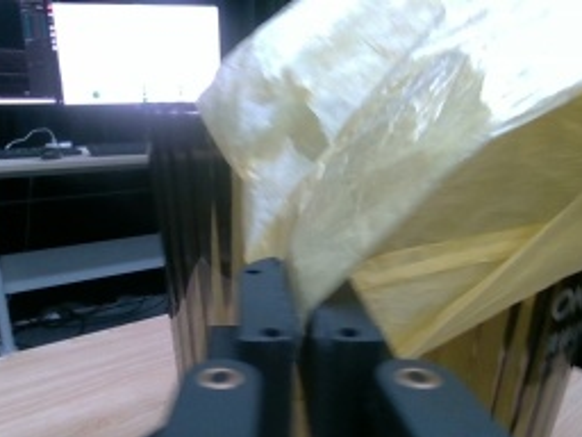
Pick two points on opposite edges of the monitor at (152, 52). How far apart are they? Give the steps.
Actual span ~ 57.2 cm
Edge pixels: (55, 52), (219, 52)
Apparent span = 219 - 55 = 164 px
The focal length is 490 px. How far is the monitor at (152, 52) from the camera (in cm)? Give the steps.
Distance = focal length * actual span / apparent span = 490 * 57.2 / 164 = 170.9 cm
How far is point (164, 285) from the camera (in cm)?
231.8
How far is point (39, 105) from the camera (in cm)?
168.3
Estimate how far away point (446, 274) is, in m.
0.108
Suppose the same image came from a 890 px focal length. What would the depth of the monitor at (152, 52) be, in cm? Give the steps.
Distance = focal length * actual span / apparent span = 890 * 57.2 / 164 = 310.4 cm
